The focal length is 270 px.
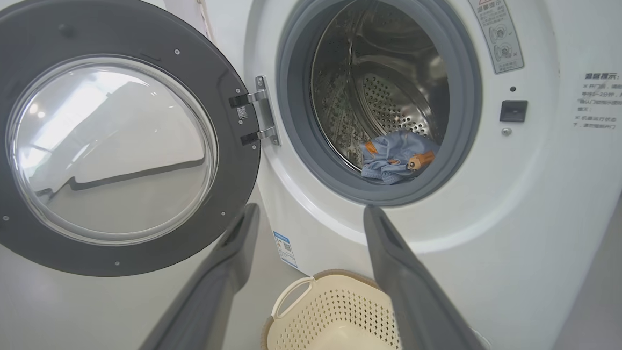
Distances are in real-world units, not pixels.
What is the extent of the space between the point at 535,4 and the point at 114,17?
1.673ft

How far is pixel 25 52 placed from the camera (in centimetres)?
33.6

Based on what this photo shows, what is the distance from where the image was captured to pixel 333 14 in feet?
1.37

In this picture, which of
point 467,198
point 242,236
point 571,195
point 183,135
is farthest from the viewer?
point 183,135

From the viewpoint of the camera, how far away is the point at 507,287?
1.111ft

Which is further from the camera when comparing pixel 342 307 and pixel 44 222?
pixel 342 307

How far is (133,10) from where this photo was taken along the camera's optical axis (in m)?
0.39

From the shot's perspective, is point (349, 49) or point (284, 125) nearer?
point (284, 125)

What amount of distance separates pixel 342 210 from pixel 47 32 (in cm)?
53.4

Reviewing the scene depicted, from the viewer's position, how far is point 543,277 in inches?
11.93

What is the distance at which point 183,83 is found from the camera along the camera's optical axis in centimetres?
44.2

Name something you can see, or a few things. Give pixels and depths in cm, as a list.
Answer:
- light blue printed clothes [395, 156]: 48.3 cm
- cream basket [331, 320]: 58.1 cm
- washing machine [497, 234]: 32.0 cm
- door hinge [261, 109]: 54.0 cm

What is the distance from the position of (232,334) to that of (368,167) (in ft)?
1.65

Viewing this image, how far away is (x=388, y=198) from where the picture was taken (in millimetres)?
433

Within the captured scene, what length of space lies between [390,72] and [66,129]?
27.72 inches

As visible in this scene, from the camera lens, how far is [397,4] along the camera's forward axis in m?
0.31

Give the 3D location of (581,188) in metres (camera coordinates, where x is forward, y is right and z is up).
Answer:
(0.249, 0.258, -0.013)

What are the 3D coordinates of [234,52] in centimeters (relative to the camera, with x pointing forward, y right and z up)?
(51.6, -14.9, 23.5)
